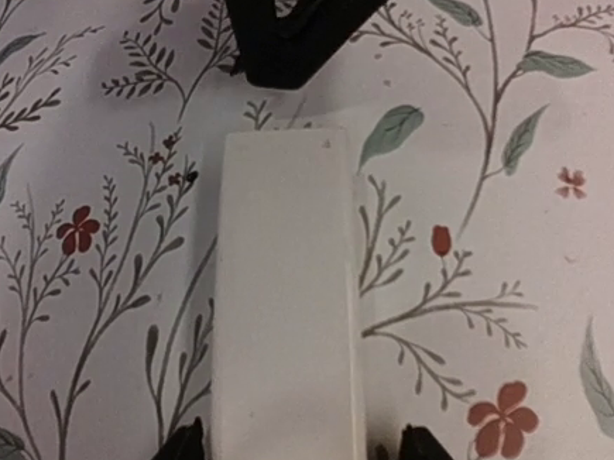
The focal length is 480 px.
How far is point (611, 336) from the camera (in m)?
0.104
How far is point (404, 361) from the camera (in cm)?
10.7
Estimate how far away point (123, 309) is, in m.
0.117
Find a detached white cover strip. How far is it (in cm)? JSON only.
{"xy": [290, 439], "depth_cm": 7.8}
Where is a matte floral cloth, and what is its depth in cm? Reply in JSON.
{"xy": [546, 110], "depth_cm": 13.5}
